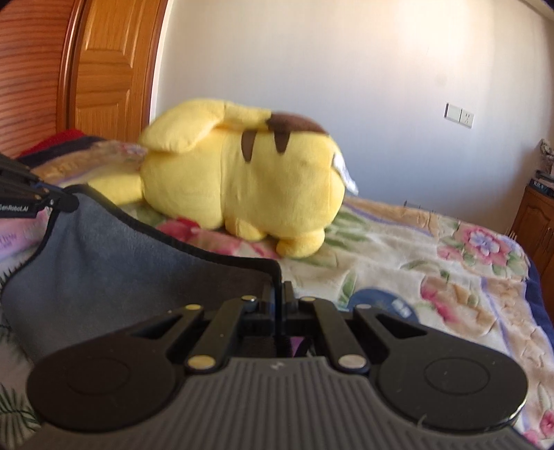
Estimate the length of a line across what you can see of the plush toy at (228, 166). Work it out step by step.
Real size ~ 21.8 cm
Edge pixels: (209, 229), (247, 107)
Size in pixels = sqrt((247 - 209)**2 + (229 - 107)**2) = 128 px
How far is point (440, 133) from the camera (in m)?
1.088
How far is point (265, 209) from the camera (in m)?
0.396
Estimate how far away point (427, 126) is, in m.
1.105
